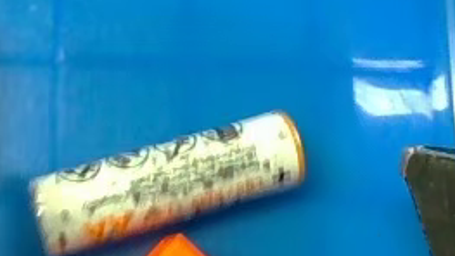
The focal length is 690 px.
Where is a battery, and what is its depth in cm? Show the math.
Position in the image: (142, 189)
Endpoints: (36, 220), (300, 143)
Apparent size = sqrt((300 - 36)^2 + (220 - 143)^2) = 275 px
Actual size: about 4.7 cm
Depth = focal length * actual size / apparent size = 690 * 4.7 / 275 = 11.8 cm
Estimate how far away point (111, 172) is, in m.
0.12
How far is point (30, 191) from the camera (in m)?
0.12
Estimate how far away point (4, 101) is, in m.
0.12
